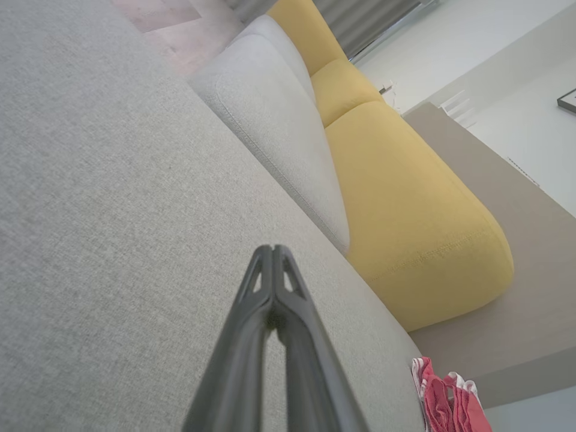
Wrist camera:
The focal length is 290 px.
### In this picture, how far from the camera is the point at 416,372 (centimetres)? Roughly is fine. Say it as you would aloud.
fifty-one centimetres

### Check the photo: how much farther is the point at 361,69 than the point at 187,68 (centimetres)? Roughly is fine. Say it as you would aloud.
one hundred fifty-eight centimetres

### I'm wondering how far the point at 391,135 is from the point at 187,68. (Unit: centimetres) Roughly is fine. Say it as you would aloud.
ninety-eight centimetres

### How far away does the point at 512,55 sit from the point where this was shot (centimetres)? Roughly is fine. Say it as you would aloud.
one hundred sixty-nine centimetres

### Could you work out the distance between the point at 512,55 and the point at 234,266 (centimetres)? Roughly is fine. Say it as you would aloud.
two hundred fifteen centimetres

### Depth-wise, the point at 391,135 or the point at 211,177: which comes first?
the point at 211,177

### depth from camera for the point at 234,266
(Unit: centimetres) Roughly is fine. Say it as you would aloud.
twenty-five centimetres

